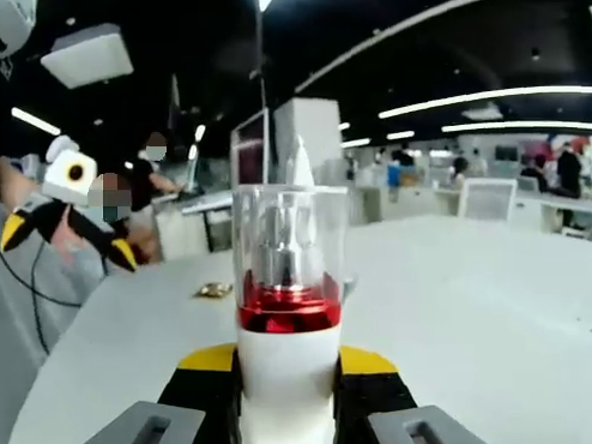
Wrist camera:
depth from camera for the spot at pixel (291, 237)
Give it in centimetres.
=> 8 centimetres.
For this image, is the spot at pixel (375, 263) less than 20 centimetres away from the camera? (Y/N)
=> N.
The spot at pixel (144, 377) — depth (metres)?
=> 0.18 metres.
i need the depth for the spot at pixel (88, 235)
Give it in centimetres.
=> 24 centimetres.
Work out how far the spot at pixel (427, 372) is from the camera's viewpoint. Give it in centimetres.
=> 18 centimetres.
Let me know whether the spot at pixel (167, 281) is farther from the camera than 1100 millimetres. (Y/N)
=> N.
